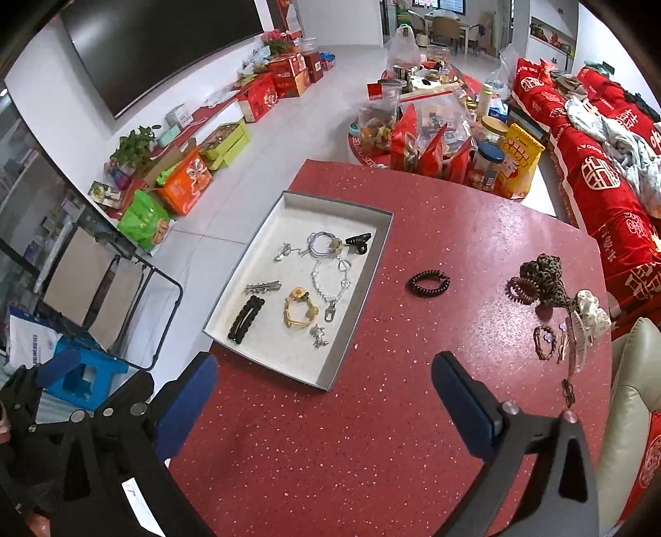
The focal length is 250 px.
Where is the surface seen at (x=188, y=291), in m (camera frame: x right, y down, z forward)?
(-0.661, 0.049, 1.115)

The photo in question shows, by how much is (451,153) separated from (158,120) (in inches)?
73.79

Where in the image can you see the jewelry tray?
(374, 264)

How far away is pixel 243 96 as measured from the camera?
156.8 centimetres

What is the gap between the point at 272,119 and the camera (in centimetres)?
178.1

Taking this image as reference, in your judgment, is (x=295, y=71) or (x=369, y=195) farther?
(x=295, y=71)

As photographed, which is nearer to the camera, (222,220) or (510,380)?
(510,380)

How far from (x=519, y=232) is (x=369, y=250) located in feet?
1.030

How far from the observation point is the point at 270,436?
0.987ft

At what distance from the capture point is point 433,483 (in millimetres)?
236

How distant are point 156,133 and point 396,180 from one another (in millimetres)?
1792

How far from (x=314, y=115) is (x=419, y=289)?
1.900 metres

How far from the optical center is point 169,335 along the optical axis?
1.026 metres

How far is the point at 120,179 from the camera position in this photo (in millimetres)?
1143

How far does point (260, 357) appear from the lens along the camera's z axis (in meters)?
0.354

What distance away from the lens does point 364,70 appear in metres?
2.196

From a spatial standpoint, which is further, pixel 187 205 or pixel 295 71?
pixel 295 71

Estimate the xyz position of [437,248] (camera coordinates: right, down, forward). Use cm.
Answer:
(19.1, -5.7, 39.5)
